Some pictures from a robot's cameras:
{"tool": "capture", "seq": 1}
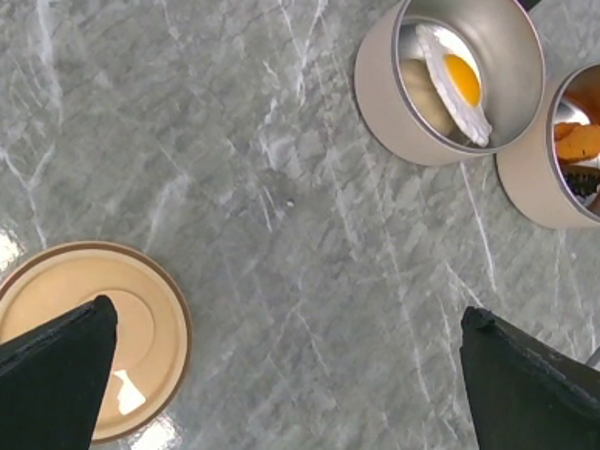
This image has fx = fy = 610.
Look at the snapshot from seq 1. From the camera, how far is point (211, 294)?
about 37.4 centimeters

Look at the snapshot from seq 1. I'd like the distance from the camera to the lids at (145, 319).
about 34.7 centimeters

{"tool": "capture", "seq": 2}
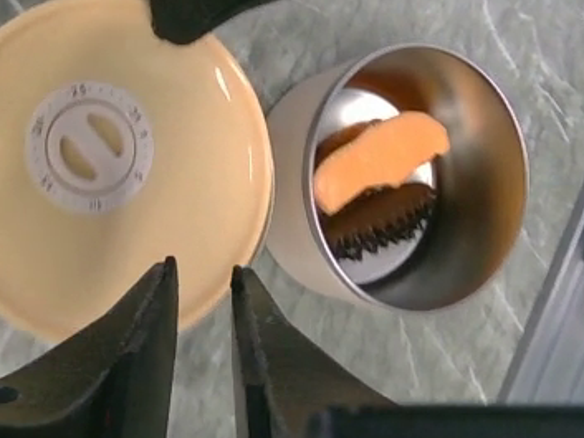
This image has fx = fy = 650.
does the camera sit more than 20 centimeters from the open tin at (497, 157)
yes

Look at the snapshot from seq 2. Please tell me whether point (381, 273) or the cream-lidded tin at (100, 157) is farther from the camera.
point (381, 273)

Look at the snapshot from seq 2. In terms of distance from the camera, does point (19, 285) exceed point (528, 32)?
no

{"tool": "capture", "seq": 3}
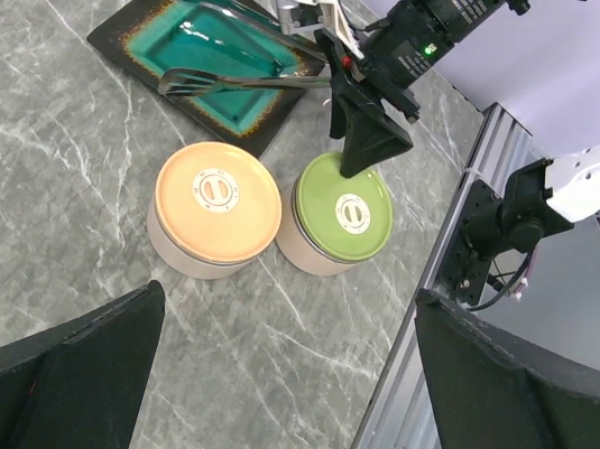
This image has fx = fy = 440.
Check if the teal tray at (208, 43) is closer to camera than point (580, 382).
no

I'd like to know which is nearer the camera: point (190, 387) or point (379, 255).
point (190, 387)

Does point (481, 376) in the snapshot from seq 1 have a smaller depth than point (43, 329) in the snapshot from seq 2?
yes

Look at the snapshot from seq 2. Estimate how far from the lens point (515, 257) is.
about 39.0 centimeters

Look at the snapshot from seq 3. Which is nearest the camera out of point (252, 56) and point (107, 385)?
point (107, 385)

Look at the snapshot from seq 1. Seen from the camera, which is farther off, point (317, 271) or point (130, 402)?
point (317, 271)

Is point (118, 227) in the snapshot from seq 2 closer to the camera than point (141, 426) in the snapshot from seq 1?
yes

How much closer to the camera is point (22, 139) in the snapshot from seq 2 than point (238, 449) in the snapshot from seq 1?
17.9 centimeters

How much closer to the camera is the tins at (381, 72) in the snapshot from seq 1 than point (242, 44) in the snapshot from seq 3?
17.1 centimeters

